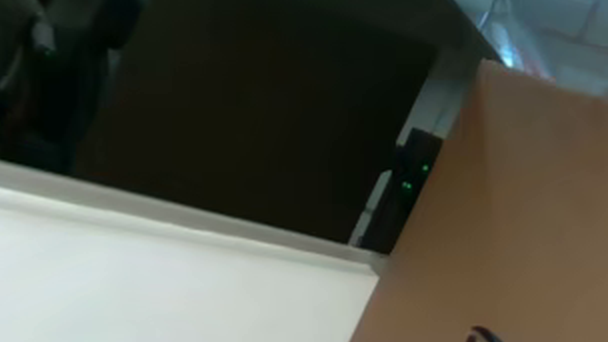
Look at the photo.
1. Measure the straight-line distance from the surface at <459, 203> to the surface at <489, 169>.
7.5 cm
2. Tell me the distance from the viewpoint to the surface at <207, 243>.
77.2 cm
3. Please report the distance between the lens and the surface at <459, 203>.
107.5 cm
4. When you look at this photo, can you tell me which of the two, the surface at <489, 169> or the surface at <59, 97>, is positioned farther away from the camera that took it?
the surface at <489, 169>
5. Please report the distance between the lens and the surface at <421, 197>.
111.5 cm
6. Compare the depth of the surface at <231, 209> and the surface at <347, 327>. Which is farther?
the surface at <347, 327>
